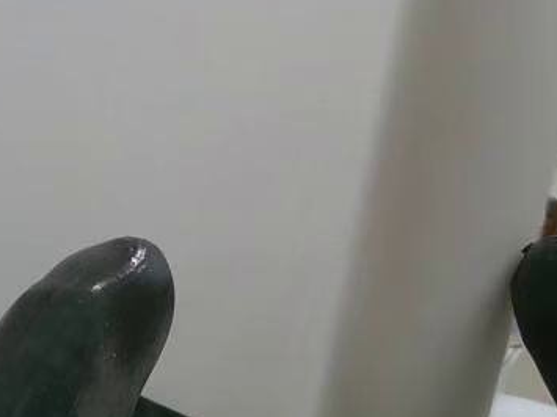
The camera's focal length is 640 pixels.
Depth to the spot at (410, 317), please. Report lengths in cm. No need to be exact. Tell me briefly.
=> 9 centimetres.
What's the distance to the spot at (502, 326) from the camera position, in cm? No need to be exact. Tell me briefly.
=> That's 10 centimetres.
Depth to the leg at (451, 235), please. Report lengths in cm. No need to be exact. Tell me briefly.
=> 9 centimetres or so.
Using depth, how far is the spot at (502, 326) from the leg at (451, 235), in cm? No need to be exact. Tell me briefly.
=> 2 centimetres
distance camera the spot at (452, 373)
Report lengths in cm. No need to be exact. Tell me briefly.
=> Roughly 10 centimetres from the viewpoint.
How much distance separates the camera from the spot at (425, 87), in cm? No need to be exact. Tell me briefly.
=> It's 9 centimetres away.
